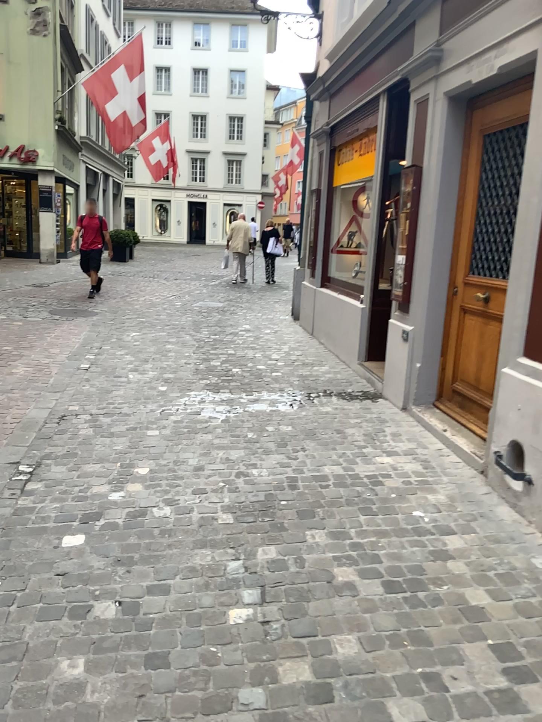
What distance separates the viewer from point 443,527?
9.41 ft

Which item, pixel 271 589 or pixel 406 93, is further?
pixel 406 93

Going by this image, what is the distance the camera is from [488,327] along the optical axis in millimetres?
3963

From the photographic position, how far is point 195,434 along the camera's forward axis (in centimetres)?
403

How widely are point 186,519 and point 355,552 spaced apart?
0.84 metres

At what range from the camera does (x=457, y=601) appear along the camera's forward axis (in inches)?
91.4

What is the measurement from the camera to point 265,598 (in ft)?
7.62

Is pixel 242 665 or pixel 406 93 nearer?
pixel 242 665

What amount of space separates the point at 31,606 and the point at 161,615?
0.50 m

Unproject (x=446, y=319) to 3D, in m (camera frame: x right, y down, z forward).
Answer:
(1.30, -0.25, 4.43)

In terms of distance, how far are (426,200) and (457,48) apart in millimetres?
984

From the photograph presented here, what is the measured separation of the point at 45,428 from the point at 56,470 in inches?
28.5

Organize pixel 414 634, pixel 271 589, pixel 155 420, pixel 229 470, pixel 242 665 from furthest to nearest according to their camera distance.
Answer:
pixel 155 420 → pixel 229 470 → pixel 271 589 → pixel 414 634 → pixel 242 665

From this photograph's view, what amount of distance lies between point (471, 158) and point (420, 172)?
41cm

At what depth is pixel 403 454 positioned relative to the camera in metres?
3.76

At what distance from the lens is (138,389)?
16.2ft

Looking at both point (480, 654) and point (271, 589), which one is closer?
point (480, 654)

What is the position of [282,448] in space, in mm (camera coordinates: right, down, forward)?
(79, 612, 3844)

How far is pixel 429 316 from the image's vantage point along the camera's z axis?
4.44 meters

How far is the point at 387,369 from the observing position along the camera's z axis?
483 cm

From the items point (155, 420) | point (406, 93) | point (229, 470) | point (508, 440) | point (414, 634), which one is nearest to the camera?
point (414, 634)

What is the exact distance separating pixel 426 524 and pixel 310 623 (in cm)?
95

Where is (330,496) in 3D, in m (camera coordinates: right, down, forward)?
(0.32, 0.76, 3.18)
